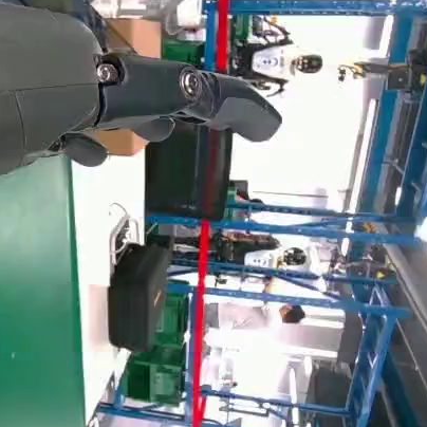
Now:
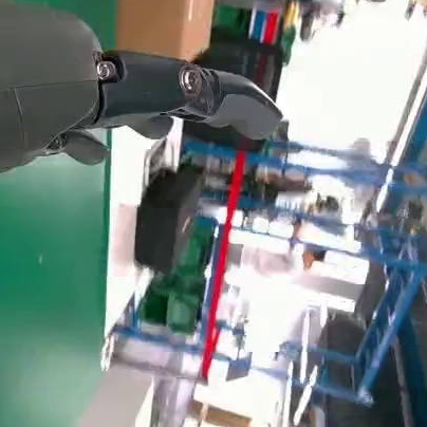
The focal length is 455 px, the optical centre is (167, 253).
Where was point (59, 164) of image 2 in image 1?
[26, 254]
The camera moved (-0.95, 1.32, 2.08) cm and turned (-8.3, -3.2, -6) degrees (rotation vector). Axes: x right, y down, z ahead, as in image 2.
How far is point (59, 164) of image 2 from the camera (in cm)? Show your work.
Match in image 1: (26, 254)
Lens distortion: small
Without the rotation = (26, 254) rotated by (8.3, 3.2, 6) degrees = (56, 175)
Parallax in y = 175 - 164 = 11 px
Pixels from centre = 175 - 253 = -78 px
Depth = (focal length * move down - pixels from centre * move ahead) / parallax = (455 * 1.32 - (-78) * 2.08) / 11 = (600.6 - (-162.24)) / 11 = 762.84 / 11 = 69.3 cm
